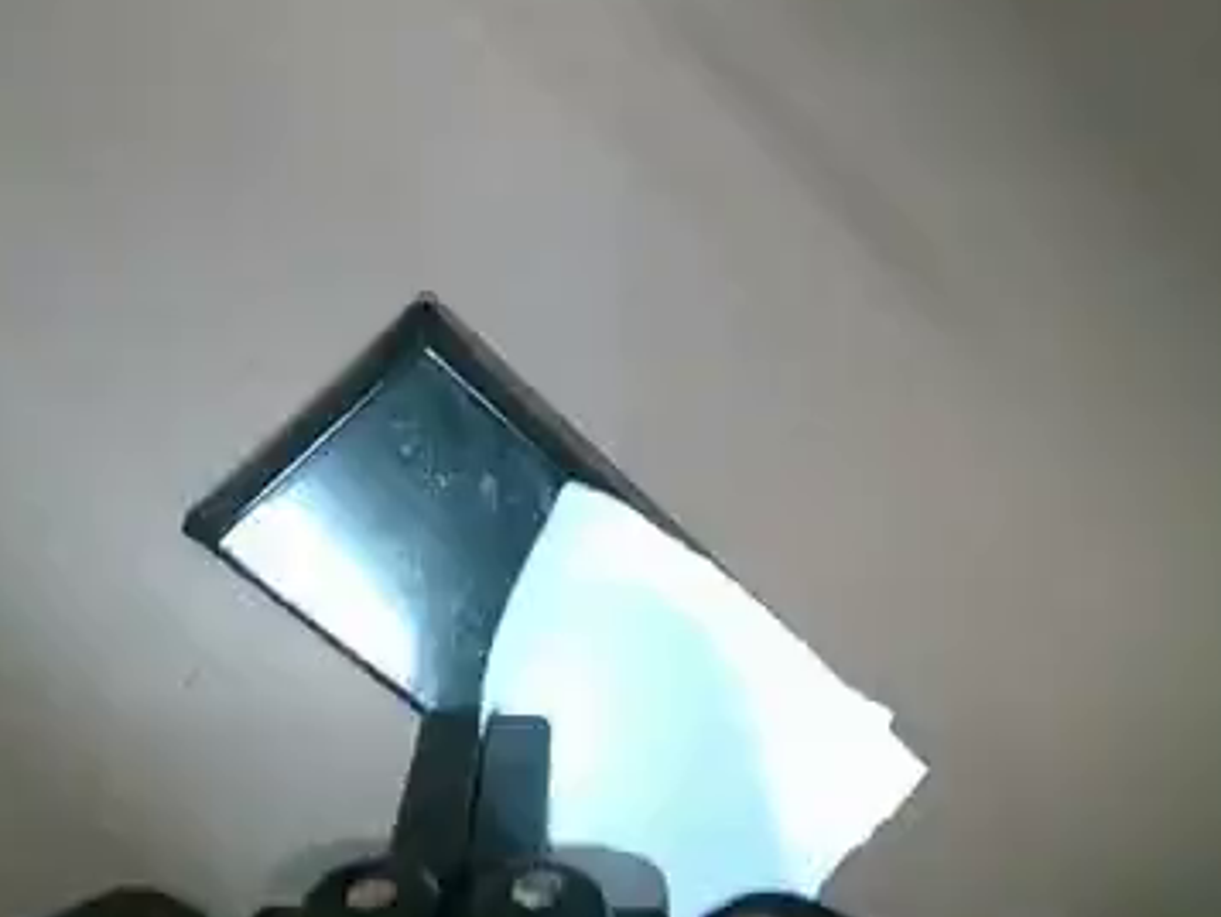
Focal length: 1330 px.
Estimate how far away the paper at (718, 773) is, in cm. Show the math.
Actual size ~ 5.5 cm
Edge pixels: (511, 596), (833, 871)
Size in the image = sqrt((833 - 511)**2 + (871 - 596)**2) = 423 px
Depth = focal length * actual size / size in the image = 1330 * 5.5 / 423 = 17.3 cm
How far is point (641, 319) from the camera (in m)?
0.512
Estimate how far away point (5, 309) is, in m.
0.483
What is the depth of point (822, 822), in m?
0.171
